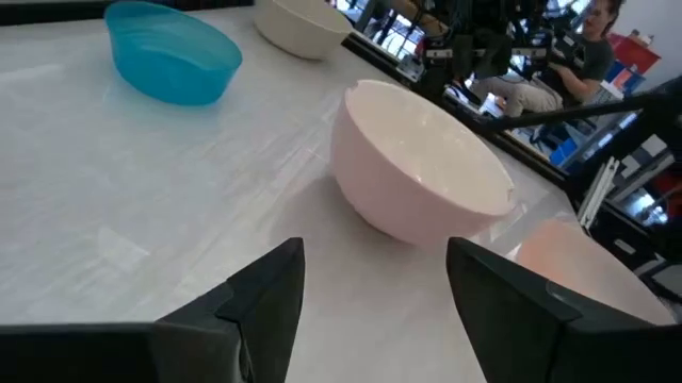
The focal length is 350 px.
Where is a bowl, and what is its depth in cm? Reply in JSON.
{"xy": [460, 189], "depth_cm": 36.0}
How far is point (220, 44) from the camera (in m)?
0.370
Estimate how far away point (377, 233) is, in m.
0.347
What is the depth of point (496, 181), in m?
0.352
